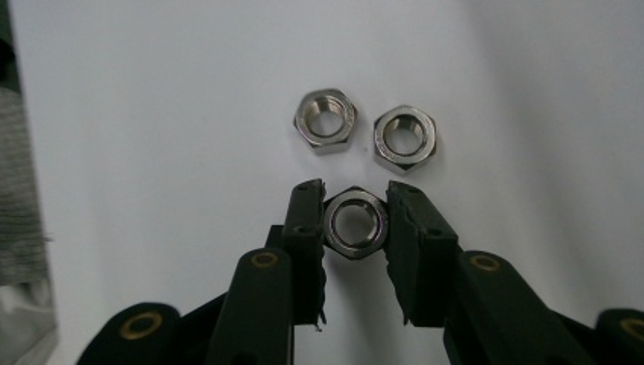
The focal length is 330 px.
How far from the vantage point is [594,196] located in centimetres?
11.6

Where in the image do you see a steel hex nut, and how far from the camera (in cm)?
[354, 222], 10.1 cm

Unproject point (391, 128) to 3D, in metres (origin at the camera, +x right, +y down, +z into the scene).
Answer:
(0.026, -0.020, 0.123)

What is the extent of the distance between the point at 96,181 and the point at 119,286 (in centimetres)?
4.4

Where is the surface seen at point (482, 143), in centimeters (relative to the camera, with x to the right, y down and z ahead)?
(6.0, -1.4, 12.3)

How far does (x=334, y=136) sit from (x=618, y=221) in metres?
0.103

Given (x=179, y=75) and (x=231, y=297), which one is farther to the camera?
(x=179, y=75)

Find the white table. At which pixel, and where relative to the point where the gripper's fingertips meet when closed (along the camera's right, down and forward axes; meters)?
[152,114], offset (-0.080, -0.035, 0.026)

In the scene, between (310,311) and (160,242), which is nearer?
(310,311)

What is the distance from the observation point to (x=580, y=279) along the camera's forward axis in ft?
0.364

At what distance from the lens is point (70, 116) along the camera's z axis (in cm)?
14.2

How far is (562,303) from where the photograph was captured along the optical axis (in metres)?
0.110

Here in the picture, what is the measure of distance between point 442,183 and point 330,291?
0.186 ft

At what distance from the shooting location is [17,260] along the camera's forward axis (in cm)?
20.8

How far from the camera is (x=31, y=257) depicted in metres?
0.213

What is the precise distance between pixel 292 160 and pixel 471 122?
0.230 feet

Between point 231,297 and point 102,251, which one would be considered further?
point 102,251

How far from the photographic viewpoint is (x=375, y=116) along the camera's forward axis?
0.129m

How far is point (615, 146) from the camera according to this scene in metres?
0.118
